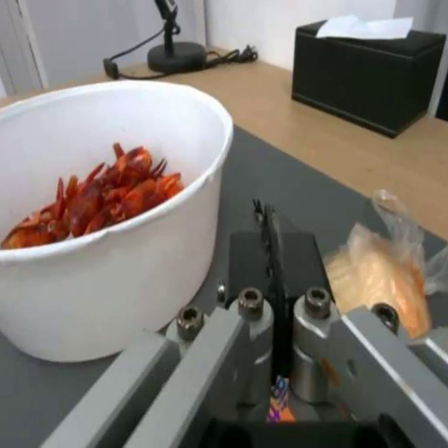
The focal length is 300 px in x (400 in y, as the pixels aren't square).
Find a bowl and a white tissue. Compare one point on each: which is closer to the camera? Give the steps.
Bowl: pixel (70, 299), depth ≈ 18.2 cm
White tissue: pixel (350, 27), depth ≈ 48.6 cm
Compare the depths: 18.2 < 48.6
Answer: bowl
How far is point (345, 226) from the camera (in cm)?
31.7
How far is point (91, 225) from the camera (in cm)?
29.4
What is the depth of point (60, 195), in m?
0.322
